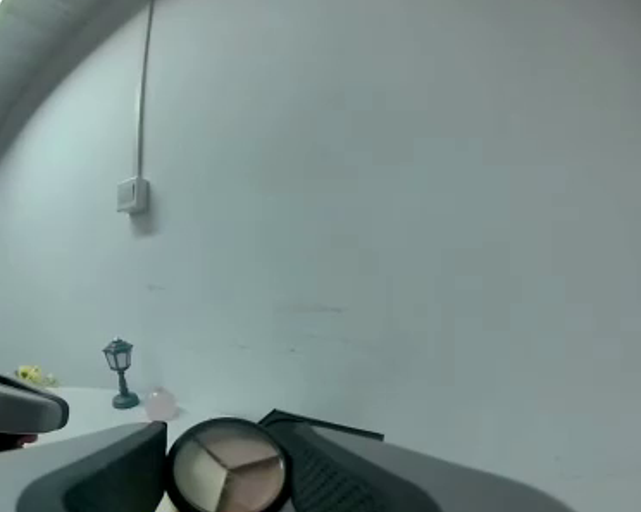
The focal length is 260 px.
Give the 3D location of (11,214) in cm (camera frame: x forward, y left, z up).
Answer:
(86.7, 180.0, 36.1)

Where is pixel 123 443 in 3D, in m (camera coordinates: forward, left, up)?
(0.049, 0.055, -0.055)

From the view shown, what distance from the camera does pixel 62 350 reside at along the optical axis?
672 millimetres

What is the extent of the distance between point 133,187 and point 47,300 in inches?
31.08

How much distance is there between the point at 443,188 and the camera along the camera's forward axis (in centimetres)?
47.8

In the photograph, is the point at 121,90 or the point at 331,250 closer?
the point at 331,250

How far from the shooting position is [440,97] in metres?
0.488

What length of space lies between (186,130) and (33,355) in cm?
143.1

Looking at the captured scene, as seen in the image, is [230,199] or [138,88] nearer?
[230,199]

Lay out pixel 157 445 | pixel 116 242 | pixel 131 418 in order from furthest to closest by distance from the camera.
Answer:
pixel 116 242, pixel 131 418, pixel 157 445

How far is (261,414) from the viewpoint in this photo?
0.504 m

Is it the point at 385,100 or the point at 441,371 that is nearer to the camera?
the point at 441,371

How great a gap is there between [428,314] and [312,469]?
1.449 ft

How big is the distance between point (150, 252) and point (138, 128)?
0.395 meters

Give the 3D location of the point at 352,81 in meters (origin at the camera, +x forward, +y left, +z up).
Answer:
(0.524, -0.083, 0.361)

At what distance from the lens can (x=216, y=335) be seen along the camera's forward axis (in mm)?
544

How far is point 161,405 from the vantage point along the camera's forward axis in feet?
1.496

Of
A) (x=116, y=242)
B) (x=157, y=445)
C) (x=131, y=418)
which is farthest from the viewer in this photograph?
(x=116, y=242)

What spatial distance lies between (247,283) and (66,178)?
944mm

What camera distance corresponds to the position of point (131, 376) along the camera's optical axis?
583 millimetres

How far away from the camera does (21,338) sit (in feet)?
2.622

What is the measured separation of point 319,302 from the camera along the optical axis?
50.6 centimetres

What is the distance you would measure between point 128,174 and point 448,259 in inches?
33.35
